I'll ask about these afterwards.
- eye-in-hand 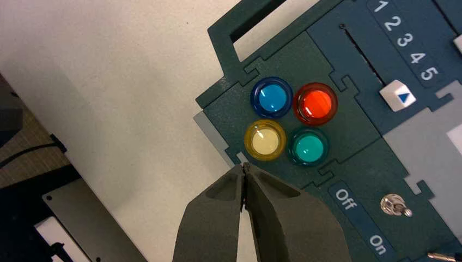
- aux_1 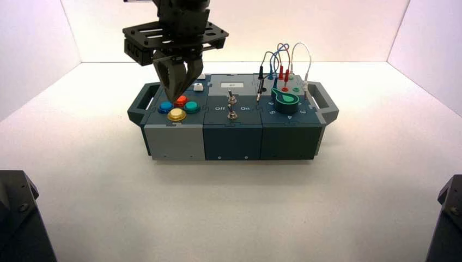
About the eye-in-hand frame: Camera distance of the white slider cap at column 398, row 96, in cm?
Approximately 15.7 cm.
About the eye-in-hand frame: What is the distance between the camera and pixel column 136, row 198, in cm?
It's roughly 30.2 cm from the lens.
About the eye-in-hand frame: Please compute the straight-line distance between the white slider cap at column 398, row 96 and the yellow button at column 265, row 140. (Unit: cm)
Close to 9.6 cm.
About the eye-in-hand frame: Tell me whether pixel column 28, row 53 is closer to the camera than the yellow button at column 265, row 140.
no
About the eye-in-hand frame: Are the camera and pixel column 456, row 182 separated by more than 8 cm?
yes
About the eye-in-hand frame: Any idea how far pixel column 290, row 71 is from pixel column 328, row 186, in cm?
~9.6 cm
